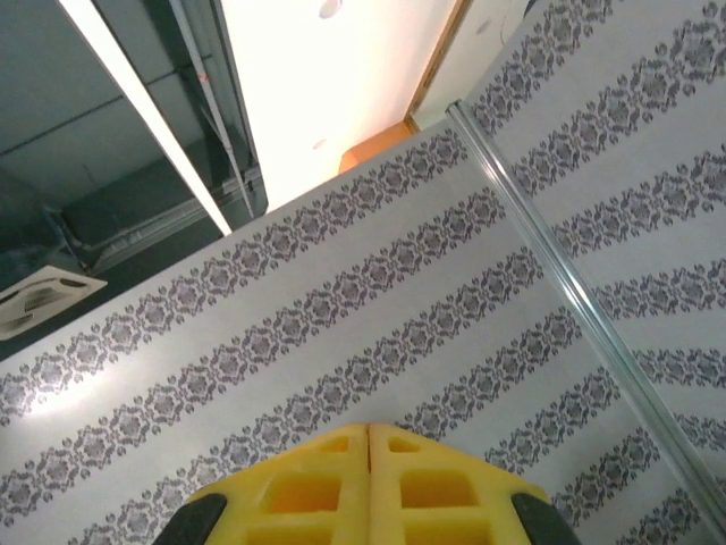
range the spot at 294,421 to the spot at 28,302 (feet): 11.2
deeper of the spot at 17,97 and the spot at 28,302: spot at 28,302
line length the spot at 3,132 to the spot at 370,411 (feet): 10.4
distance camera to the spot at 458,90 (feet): 13.3
